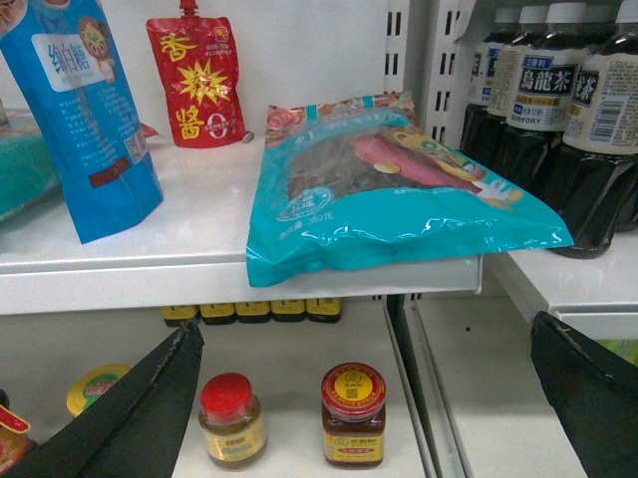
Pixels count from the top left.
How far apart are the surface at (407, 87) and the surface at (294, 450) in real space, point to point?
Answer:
520 mm
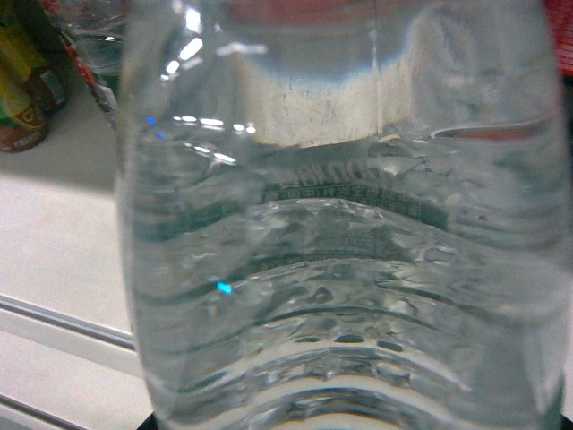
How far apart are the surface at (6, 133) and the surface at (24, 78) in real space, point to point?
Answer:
68 mm
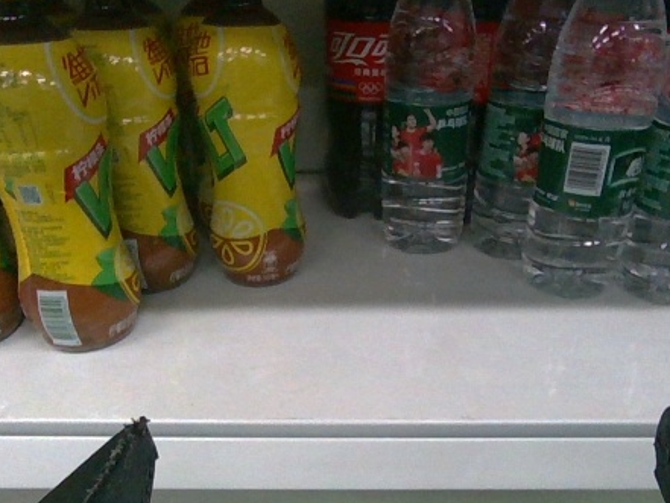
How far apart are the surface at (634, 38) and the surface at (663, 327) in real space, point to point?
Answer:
176 mm
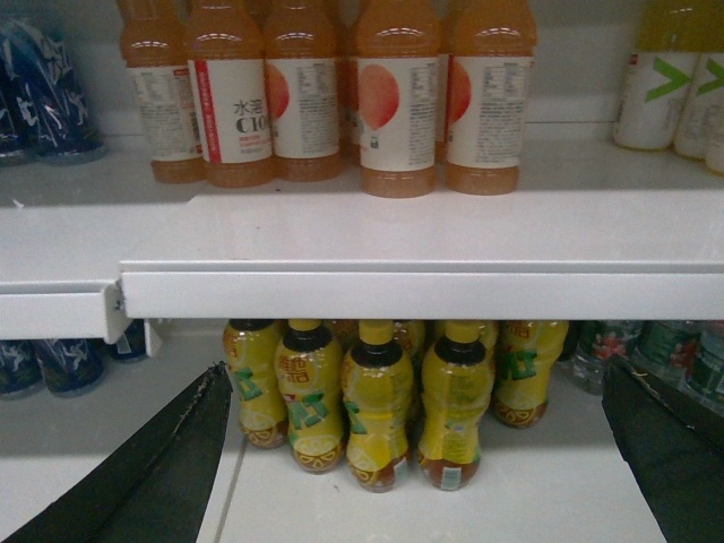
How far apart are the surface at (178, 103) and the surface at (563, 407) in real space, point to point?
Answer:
557 mm
